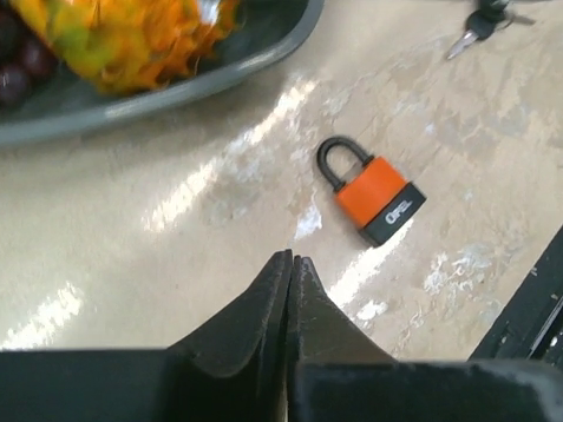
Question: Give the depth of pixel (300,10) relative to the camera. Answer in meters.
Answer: 0.252 meters

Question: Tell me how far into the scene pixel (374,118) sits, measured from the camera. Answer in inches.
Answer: 12.2 inches

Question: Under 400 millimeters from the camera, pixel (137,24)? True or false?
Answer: True

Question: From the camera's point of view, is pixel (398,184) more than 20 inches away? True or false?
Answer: False

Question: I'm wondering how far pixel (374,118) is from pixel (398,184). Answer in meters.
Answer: 0.055 meters

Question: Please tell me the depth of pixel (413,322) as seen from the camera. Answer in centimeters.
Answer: 29.6 centimeters

